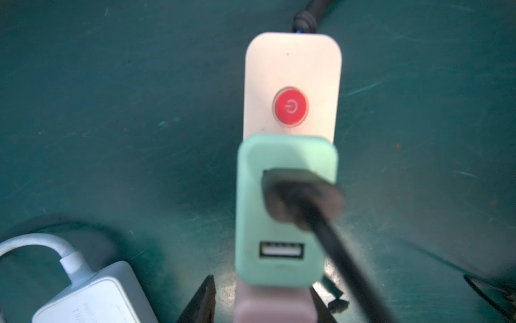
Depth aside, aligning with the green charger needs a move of seven millimetres right and forty-six millimetres up.
